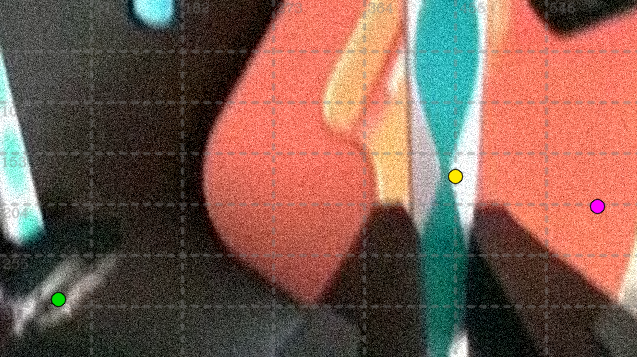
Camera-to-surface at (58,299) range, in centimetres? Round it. 27 cm from the camera.
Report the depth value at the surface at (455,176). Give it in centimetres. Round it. That's 9 cm.
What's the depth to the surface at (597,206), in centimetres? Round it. Approximately 39 cm.
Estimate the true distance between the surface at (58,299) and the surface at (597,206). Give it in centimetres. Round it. Estimated: 26 cm.
